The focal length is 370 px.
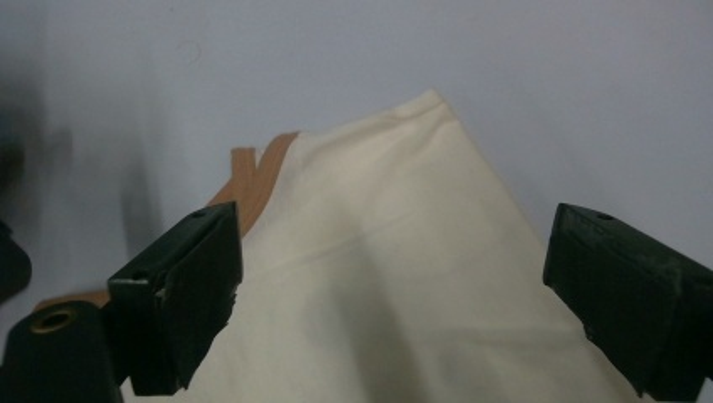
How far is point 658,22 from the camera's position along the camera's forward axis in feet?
0.67

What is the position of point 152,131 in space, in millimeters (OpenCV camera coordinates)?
(-117, -41, 210)

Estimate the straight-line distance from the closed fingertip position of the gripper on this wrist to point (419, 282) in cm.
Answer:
5.2

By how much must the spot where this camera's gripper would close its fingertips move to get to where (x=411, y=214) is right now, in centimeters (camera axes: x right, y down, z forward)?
(1.7, -0.3, 5.6)

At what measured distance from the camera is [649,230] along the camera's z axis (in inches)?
6.03

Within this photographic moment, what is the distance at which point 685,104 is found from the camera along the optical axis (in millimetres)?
178

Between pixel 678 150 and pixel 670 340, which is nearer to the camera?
pixel 670 340

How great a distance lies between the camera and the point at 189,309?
0.07 metres

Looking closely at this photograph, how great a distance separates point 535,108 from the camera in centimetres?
18.7

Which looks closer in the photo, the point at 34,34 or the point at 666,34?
the point at 666,34

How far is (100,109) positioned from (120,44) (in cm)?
5.8

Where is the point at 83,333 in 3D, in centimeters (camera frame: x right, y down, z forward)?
(-4.3, 2.1, 5.7)

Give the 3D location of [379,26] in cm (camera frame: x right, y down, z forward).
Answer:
(1.5, -11.1, 22.8)

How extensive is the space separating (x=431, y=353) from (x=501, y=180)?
3.34 inches

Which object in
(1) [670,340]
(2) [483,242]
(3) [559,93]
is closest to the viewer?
(1) [670,340]

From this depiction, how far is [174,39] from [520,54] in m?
0.22

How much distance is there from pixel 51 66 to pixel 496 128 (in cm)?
28.9

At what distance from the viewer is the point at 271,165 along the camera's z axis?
187mm

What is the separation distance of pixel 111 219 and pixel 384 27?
0.19m

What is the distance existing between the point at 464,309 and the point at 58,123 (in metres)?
0.26

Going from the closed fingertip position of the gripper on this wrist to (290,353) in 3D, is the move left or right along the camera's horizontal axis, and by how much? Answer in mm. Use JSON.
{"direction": "left", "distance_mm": 35}

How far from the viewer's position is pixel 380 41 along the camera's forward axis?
22.2 centimetres

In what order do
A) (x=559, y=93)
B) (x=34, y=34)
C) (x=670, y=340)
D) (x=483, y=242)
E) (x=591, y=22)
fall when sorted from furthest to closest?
(x=34, y=34) → (x=591, y=22) → (x=559, y=93) → (x=483, y=242) → (x=670, y=340)

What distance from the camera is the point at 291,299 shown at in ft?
0.51

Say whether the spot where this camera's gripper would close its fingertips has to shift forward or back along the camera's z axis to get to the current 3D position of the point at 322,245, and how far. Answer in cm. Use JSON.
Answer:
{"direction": "forward", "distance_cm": 5.3}

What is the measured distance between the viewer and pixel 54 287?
17.1 cm

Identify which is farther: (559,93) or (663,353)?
(559,93)
